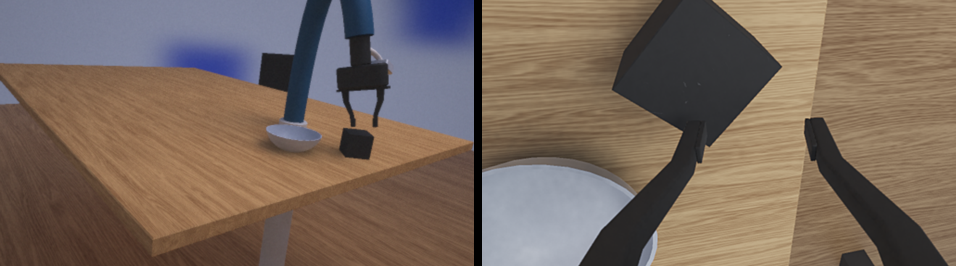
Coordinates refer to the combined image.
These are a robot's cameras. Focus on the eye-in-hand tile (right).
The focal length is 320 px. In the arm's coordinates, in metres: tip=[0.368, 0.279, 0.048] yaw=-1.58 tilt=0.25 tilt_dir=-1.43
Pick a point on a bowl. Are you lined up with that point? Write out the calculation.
Bowl: at (546, 222)
Going straight down, the gripper lands at: (744, 106)
Error right in the picture ≈ -0.150 m
Error up in the picture ≈ -0.109 m
Picture right, in the arm's axes = (cos(yaw), sin(yaw)) = (cos(-1.58), sin(-1.58)) = (-0.009, -1.000)
Picture up, in the arm's axes = (-sin(yaw), cos(yaw)) = (1.000, -0.009)
Move = error right × picture right + error up × picture up = -0.150 × (-0.009, -1.000) + (-0.109) × (1.000, -0.009) = (-0.108, 0.151) m
New position = tip + move = (0.368, 0.279) + (-0.108, 0.151) = (0.260, 0.430) m
Distance to move = √((-0.108)² + 0.151²) = 0.186 m
Lined up (within 0.02 m)? 0.186 ≥ 0.02, so no
